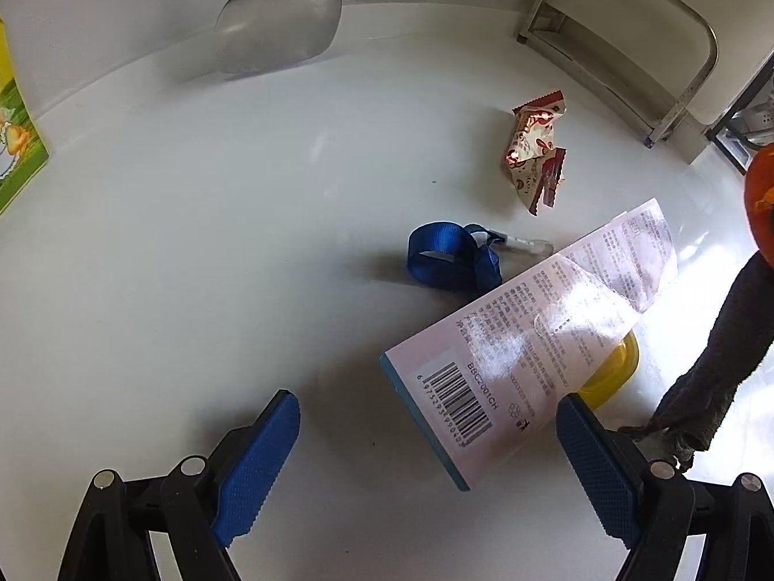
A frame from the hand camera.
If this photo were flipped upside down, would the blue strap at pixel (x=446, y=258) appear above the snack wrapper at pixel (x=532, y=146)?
yes

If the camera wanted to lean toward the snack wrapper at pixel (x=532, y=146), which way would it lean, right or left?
right

